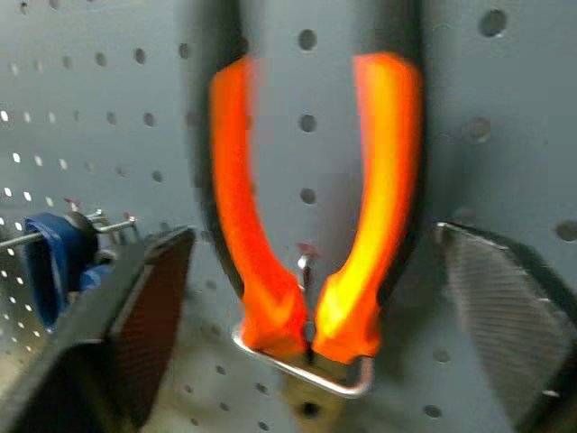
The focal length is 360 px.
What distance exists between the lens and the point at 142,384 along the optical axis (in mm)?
67

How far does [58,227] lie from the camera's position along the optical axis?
0.151 m

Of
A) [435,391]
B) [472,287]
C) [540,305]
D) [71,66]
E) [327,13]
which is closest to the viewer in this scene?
[540,305]

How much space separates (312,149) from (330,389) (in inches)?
3.09

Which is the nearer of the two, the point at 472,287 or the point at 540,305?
the point at 540,305

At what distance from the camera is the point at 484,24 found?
9.0 cm

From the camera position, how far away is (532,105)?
0.091 meters

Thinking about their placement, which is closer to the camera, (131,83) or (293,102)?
(293,102)

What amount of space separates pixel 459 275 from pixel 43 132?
0.209 metres

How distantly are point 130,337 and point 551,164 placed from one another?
0.109 meters

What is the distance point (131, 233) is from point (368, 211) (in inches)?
5.32

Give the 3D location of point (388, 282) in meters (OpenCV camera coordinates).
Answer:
(0.027, 0.017, 0.090)

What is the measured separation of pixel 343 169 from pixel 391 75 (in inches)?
1.99

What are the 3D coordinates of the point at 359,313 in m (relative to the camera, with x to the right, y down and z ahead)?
(0.020, 0.026, 0.094)

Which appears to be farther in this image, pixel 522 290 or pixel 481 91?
pixel 481 91

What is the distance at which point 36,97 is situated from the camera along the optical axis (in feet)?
0.597

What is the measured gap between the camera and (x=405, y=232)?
8.7cm

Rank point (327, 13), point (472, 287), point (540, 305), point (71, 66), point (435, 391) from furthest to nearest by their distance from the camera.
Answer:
1. point (71, 66)
2. point (435, 391)
3. point (327, 13)
4. point (472, 287)
5. point (540, 305)

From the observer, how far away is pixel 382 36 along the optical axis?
6.9 cm

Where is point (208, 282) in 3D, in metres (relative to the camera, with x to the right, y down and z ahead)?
(-0.035, 0.032, 0.165)

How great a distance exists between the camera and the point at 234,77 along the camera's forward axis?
0.069 metres

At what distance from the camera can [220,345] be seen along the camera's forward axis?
0.179m

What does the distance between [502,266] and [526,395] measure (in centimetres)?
2.4
